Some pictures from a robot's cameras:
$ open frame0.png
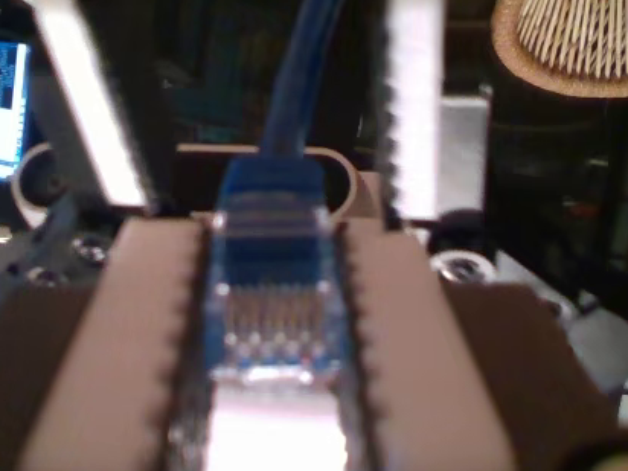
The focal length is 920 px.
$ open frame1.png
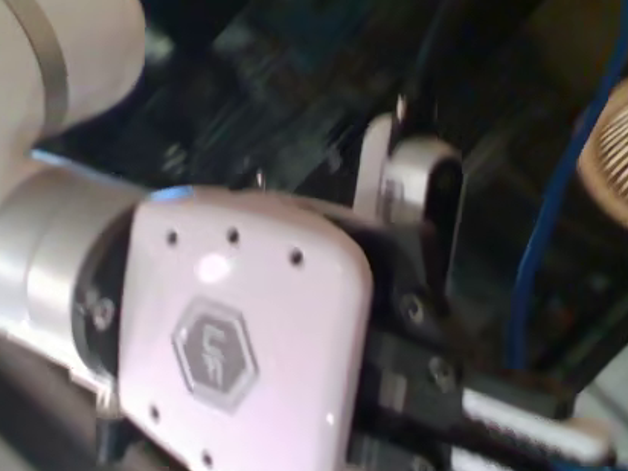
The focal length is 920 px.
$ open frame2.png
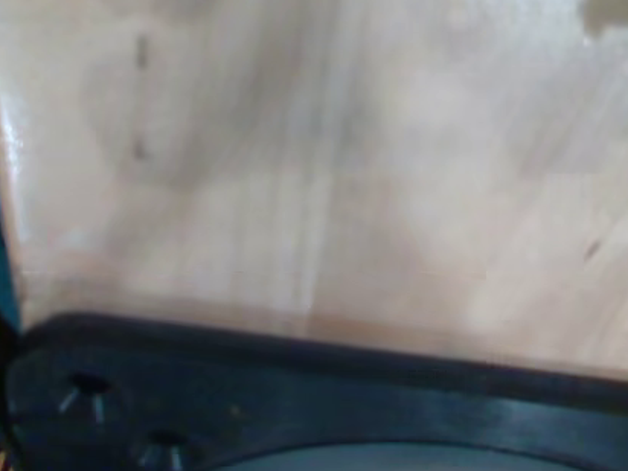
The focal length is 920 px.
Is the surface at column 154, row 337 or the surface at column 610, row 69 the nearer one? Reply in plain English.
Between the surface at column 610, row 69 and the surface at column 154, row 337, the nearer to the camera turns out to be the surface at column 610, row 69.
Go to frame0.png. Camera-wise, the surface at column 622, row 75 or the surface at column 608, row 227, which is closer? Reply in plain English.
In the comparison between the surface at column 622, row 75 and the surface at column 608, row 227, the closer to the camera is the surface at column 622, row 75.
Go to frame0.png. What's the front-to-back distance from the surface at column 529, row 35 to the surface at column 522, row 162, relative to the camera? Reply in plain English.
The difference in camera distance, the surface at column 522, row 162 minus the surface at column 529, row 35, is 63 cm.
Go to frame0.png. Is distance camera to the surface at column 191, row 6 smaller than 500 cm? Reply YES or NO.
YES
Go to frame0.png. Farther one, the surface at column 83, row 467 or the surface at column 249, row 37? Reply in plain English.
When the surface at column 83, row 467 and the surface at column 249, row 37 are compared by camera distance, the farther is the surface at column 249, row 37.
